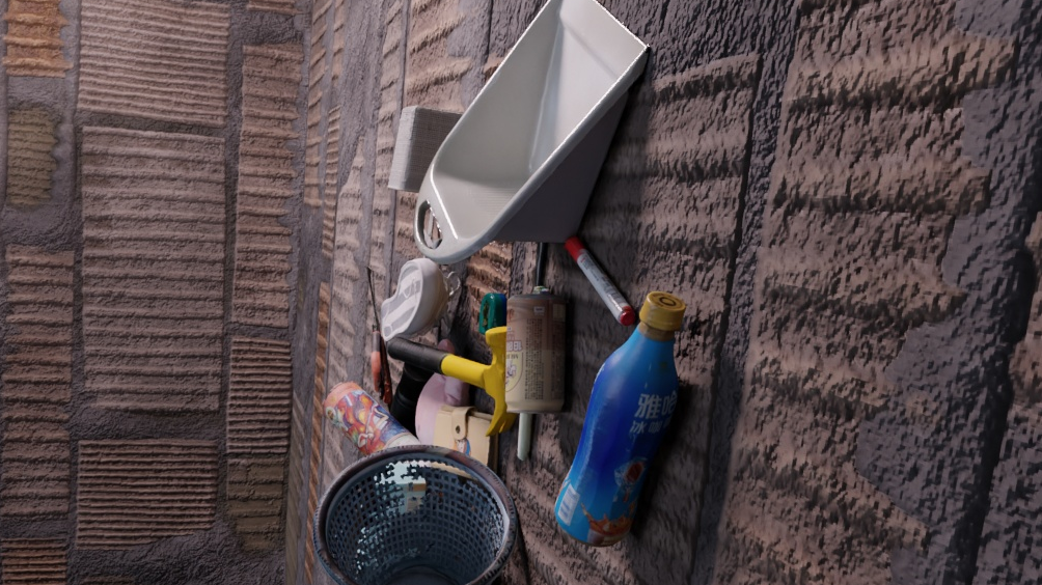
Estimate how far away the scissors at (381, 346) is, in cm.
140.2
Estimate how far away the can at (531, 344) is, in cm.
93.9
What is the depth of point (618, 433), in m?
0.71
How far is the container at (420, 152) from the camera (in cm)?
130.5
